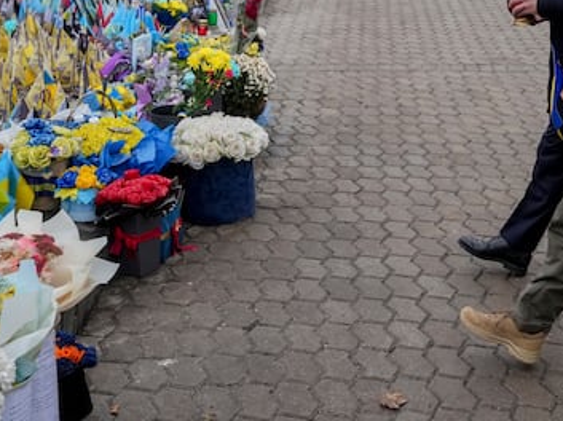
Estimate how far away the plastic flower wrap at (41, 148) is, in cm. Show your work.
Edges: (10, 145), (81, 145)
Actual size ≈ 30.7 cm
Size in pixels = 81 − 10 = 71 px
Focal length ≈ 1100 px
Depth = focal length × actual size / size in pixels = 1100 × 30.7 / 71 = 475.6 cm
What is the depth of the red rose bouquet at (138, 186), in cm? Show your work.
Edges: (101, 188), (171, 190)
Actual size ≈ 29.7 cm
Size in pixels = √((171 − 101)² + (190 − 188)²) = 70 px
Depth = focal length × actual size / size in pixels = 1100 × 29.7 / 70 = 466.7 cm
